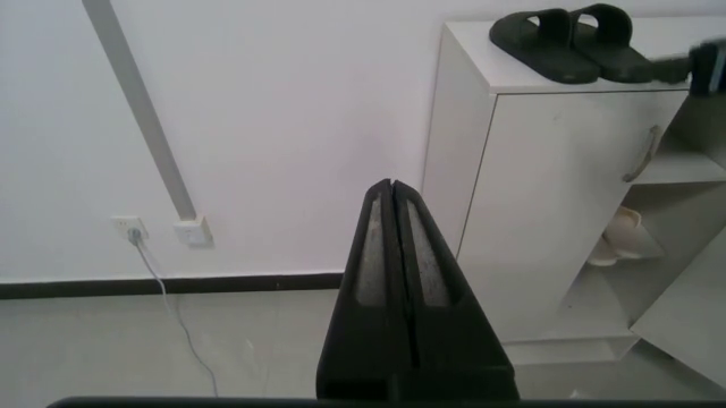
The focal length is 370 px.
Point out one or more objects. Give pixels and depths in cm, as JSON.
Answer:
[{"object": "handle", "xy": [649, 153], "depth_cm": 55.6}]

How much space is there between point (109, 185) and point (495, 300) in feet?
3.152

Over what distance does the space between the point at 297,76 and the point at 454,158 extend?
0.364 metres

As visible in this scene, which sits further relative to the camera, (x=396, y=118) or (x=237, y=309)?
(x=237, y=309)

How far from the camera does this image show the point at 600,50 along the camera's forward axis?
540mm

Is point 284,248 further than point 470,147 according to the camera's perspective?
Yes

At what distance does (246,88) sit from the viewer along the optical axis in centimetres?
77.5

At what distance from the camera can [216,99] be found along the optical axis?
782mm

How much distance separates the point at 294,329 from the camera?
1.108 m

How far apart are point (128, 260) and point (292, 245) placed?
47.8 centimetres

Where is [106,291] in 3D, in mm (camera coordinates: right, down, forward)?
(-788, 256, 1136)

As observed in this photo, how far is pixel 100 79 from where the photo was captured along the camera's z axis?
73.5 cm

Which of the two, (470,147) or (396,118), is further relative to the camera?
(396,118)

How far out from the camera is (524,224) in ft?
2.172

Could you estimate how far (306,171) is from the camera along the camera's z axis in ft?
3.005

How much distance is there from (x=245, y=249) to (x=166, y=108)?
0.451 m

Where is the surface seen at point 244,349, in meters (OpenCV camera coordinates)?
(-0.333, 0.406, 1.063)

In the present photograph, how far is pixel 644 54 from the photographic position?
609 mm
